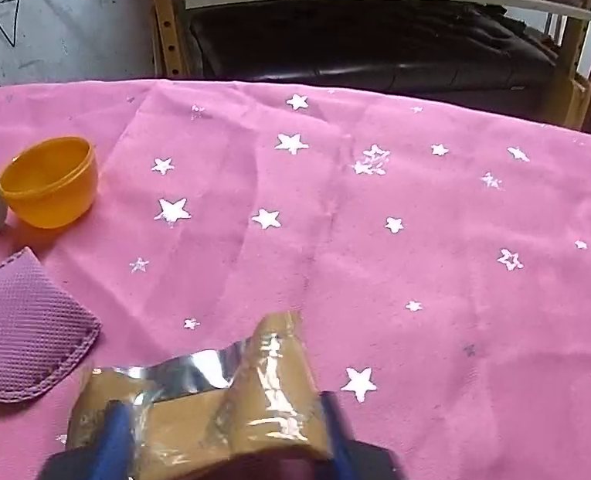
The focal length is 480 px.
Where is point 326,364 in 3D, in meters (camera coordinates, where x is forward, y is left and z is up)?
(0.136, -0.010, -0.036)

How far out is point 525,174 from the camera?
0.21 m

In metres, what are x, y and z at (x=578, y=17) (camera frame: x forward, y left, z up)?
(0.857, -0.663, 0.517)

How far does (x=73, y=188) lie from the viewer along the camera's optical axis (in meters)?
0.16

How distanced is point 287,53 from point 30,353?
2.933 feet

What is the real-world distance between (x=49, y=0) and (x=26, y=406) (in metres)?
1.38

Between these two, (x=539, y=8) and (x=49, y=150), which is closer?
(x=49, y=150)

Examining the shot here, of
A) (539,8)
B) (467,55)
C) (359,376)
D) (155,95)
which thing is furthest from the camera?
(467,55)

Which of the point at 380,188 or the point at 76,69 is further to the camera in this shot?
the point at 76,69

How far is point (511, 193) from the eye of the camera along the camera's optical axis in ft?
0.64

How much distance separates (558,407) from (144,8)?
1417 millimetres

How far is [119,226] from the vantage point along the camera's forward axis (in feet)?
0.57

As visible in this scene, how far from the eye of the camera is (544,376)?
13.5 centimetres

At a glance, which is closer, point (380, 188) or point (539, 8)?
point (380, 188)

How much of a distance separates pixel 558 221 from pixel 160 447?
180 mm

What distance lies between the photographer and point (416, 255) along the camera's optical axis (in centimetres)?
16.8

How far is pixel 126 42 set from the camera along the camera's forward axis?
4.226 ft

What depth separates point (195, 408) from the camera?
0.10 m

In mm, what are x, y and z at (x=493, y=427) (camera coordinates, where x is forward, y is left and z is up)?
(123, -60, -52)

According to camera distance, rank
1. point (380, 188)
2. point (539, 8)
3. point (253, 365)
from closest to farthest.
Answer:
point (253, 365)
point (380, 188)
point (539, 8)

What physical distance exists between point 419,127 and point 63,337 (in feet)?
0.60

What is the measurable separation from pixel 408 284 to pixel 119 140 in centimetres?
14.9

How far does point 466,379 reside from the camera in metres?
0.13
